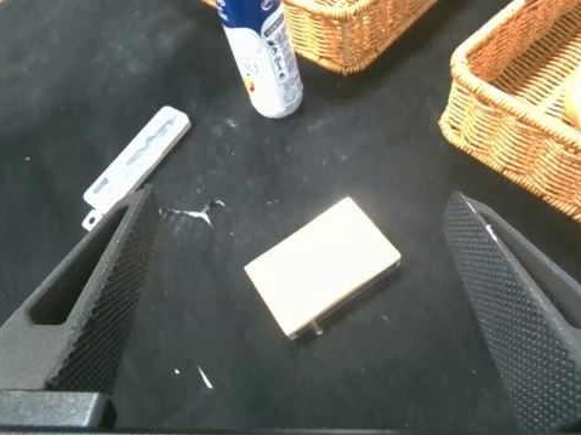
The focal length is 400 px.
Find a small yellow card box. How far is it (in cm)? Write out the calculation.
Pixel: (337, 255)
Opposite edges: (270, 307), (380, 232)
Size in the image = √((380 − 270)² + (307 − 232)²) = 133 px
True size ≈ 9.5 cm
Depth = focal length × true size / size in the image = 400 × 9.5 / 133 = 28.6 cm
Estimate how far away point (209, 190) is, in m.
0.360
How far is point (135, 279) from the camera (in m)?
0.111
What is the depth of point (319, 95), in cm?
37.9
